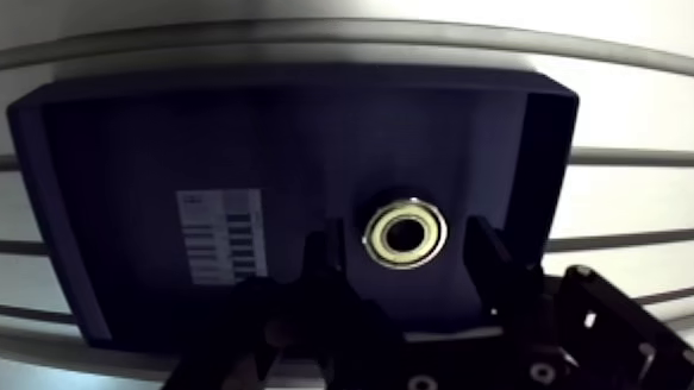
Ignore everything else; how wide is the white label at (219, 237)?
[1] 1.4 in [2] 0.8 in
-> [1] 1.4 in
